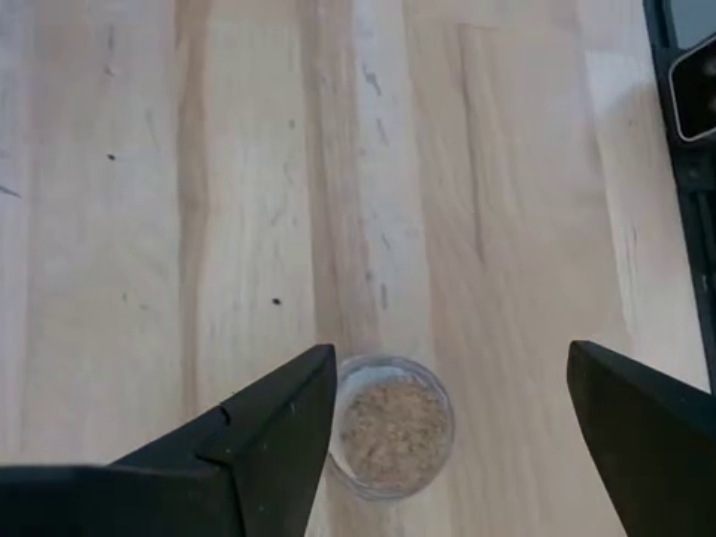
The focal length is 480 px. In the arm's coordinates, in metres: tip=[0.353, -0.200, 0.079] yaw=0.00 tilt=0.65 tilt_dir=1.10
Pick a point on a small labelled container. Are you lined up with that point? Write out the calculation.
Small labelled container: at (393, 424)
Where the gripper would land if lowered vertically: (411, 361)
Gap right in the image ≈ -0.005 m
Gap up in the image ≈ -0.017 m
Image right, in the arm's axes = (cos(yaw), sin(yaw)) = (cos(0.00), sin(0.00)) = (1.000, 0.000)
Image up, in the arm's axes = (-sin(yaw), cos(yaw)) = (0.000, 1.000)
Move = gap right × image right + gap up × image up = -0.005 × (1.000, 0.000) + (-0.017) × (0.000, 1.000) = (-0.005, -0.017) m
New position = tip + move = (0.353, -0.200) + (-0.005, -0.017) = (0.348, -0.217) m
Distance to move = √((-0.005)² + (-0.017)²) = 0.018 m
Lined up (within 0.02 m)? 0.018 < 0.02, so yes
